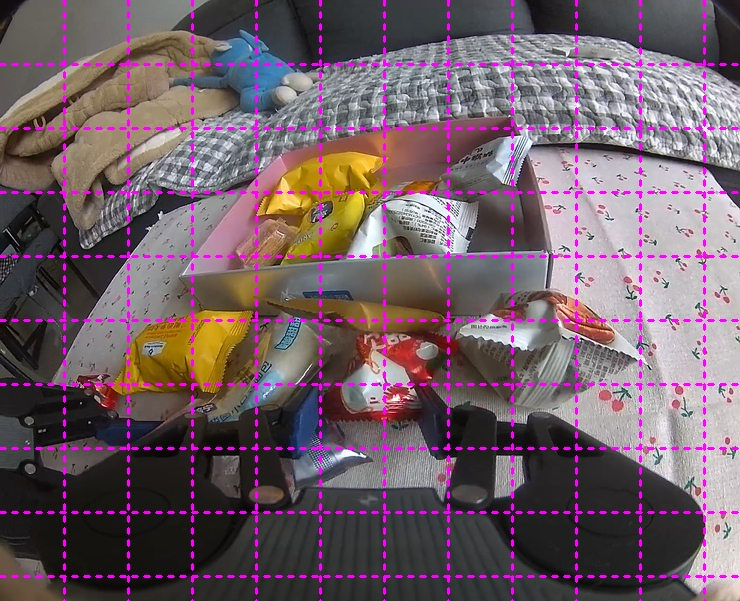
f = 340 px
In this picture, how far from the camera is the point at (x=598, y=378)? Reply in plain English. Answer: The image puts the point at (x=598, y=378) at a depth of 10.4 centimetres.
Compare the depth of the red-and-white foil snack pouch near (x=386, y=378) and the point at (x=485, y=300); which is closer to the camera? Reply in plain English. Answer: The red-and-white foil snack pouch near (x=386, y=378) and the point at (x=485, y=300) differ in depth, and the closer of them is the red-and-white foil snack pouch near (x=386, y=378).
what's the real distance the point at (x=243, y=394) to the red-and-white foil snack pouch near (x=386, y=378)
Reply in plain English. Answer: Measured in 3D, the distance from the point at (x=243, y=394) to the red-and-white foil snack pouch near (x=386, y=378) is 8.8 centimetres.
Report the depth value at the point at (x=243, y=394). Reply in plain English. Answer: Seen from the camera, the point at (x=243, y=394) lies at a depth of 17.6 centimetres.
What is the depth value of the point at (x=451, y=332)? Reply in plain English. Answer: In this image, the depth of the point at (x=451, y=332) is roughly 18.7 centimetres.
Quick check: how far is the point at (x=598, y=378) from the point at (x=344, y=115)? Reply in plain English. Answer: The Euclidean distance from the point at (x=598, y=378) to the point at (x=344, y=115) measures 38.8 centimetres.
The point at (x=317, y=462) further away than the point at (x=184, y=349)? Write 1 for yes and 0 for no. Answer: 0
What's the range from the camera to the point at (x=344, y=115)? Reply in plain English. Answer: The camera is separated from the point at (x=344, y=115) by 36.6 centimetres.
